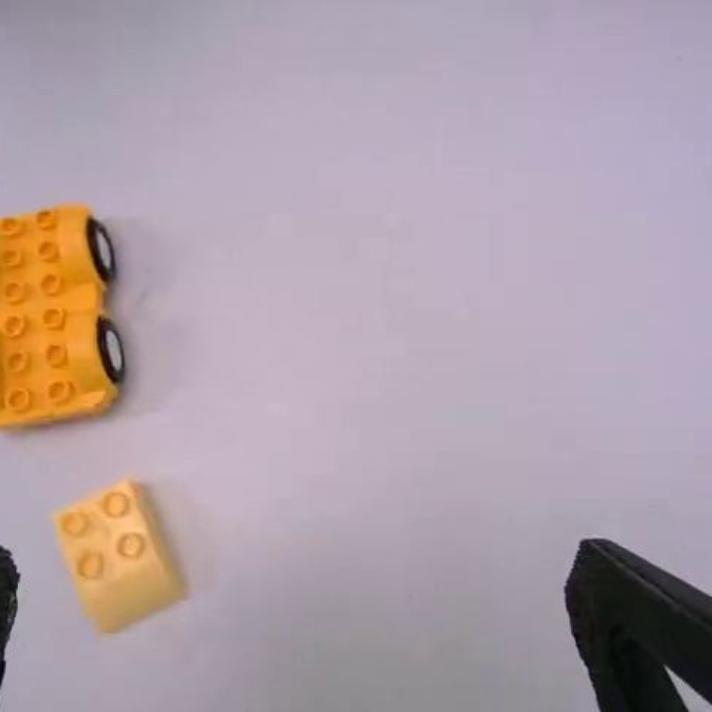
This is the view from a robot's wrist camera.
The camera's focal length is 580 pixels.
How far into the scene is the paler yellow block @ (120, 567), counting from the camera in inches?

The depth is 8.2 in.

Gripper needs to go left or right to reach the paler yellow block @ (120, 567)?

Left, no doubt.

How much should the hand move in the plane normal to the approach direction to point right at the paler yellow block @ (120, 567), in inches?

Go 2.5 in left and 3.3 in down.

